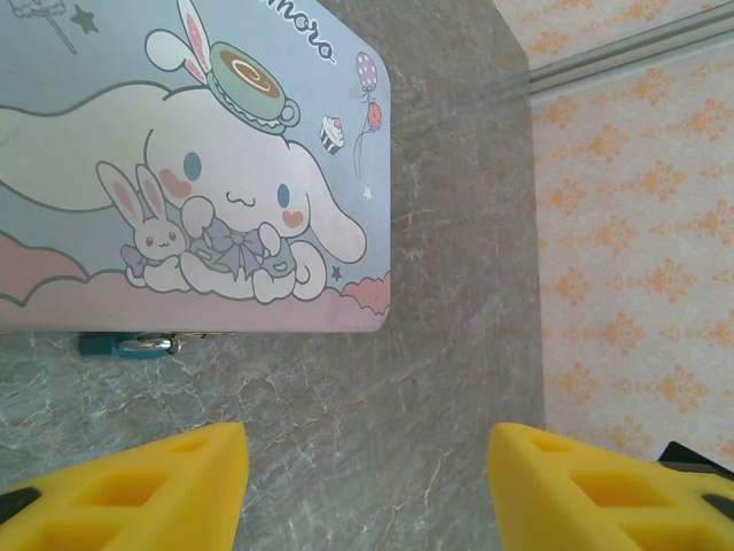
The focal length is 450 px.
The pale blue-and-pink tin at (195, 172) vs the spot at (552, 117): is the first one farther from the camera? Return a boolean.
False
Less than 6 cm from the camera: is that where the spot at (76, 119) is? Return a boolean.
False
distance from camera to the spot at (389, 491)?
31.6 cm.
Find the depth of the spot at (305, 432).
Close to 25.7 cm.
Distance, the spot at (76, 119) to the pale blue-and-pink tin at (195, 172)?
The distance is about 3.1 cm.
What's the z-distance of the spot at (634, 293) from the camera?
About 62.2 cm from the camera.
